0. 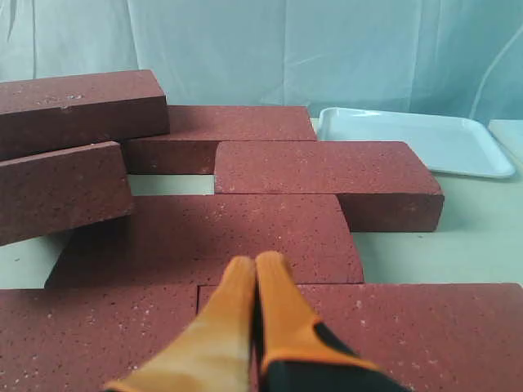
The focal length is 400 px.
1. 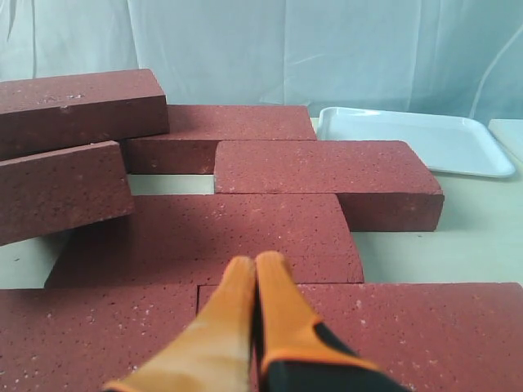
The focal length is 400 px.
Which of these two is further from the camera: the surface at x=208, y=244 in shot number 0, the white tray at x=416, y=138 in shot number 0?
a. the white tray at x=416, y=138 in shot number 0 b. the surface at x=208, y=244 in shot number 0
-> a
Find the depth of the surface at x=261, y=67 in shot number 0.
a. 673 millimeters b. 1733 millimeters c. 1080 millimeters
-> a
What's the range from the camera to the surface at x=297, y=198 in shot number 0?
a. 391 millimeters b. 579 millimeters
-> a
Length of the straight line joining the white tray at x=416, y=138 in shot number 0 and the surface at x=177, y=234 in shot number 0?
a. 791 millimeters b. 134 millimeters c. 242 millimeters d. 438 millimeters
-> d
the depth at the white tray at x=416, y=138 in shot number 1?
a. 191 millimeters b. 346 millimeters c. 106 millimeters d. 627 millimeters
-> d
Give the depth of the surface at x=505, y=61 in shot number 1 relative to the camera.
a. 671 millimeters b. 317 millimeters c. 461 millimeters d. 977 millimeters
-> a
